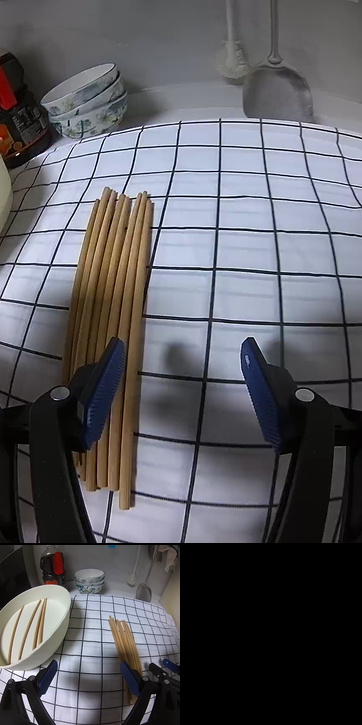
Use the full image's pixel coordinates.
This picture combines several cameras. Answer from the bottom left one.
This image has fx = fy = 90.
1. Work out how far the spot at [96, 692] is from the camera's viewpoint. Answer in m.
Approx. 0.141 m.
2. Can you tell how far the spot at [68, 570] is from the camera (m)?
Approx. 0.300 m.
3. Estimate the camera's range to the spot at [156, 662]. Answer in m.
Approx. 0.179 m.
4. i need the depth for the cream oval basin seen at [61, 633]
Answer in m.
Approx. 0.156 m.
5. Quick check: how far is the spot at [20, 647] from the cream oval basin seen at [61, 633] (m)?
Approx. 0.123 m.
6. How far is the spot at [20, 647] from me, looking through this camera (m)?
Approx. 0.158 m.
7. How far is the spot at [68, 570] away from the spot at [77, 628] (m)?
Approx. 0.302 m.
